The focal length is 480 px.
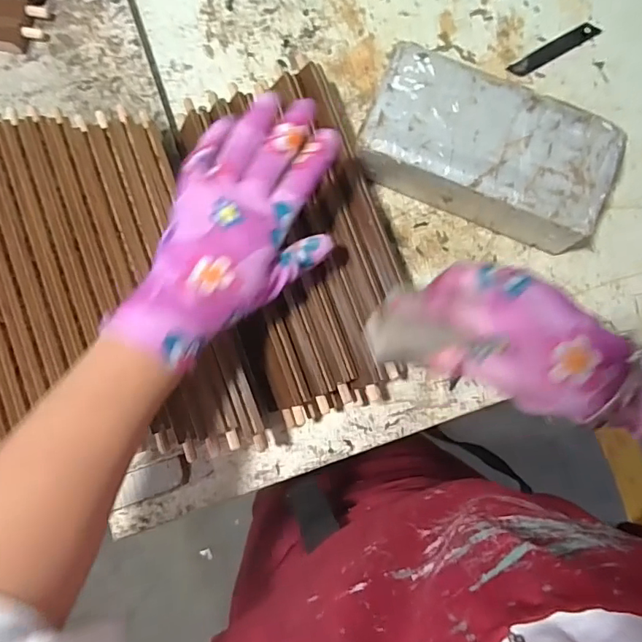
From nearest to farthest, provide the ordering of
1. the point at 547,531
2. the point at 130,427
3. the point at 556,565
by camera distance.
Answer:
the point at 556,565, the point at 547,531, the point at 130,427

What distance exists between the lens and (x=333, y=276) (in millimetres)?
396

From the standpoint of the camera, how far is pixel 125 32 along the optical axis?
0.441m

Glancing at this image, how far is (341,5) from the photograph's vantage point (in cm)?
46.8

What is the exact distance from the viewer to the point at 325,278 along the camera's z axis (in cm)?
39.5

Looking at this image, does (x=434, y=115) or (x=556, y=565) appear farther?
(x=434, y=115)

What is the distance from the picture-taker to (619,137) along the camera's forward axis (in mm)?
394

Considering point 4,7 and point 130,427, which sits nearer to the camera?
point 130,427

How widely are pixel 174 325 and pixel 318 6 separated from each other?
0.367m

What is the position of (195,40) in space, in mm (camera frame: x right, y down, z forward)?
(-120, -267, 460)

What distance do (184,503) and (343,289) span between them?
0.228m

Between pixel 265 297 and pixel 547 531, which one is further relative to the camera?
pixel 265 297

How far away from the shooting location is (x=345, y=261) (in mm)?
397

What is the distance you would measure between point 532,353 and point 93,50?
0.451 m

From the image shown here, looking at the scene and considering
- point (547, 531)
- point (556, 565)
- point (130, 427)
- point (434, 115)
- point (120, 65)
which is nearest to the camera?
point (556, 565)

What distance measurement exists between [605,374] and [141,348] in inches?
10.21

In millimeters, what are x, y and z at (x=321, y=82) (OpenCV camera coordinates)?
(0, -206, 415)

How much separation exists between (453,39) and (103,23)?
329 millimetres

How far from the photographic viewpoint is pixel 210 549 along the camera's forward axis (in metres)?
1.294

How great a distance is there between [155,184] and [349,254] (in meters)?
0.162

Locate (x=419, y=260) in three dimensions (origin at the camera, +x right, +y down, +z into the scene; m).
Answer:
(0.090, -0.055, 0.442)

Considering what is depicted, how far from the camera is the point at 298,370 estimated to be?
38.7 centimetres

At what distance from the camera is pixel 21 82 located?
1.427 ft
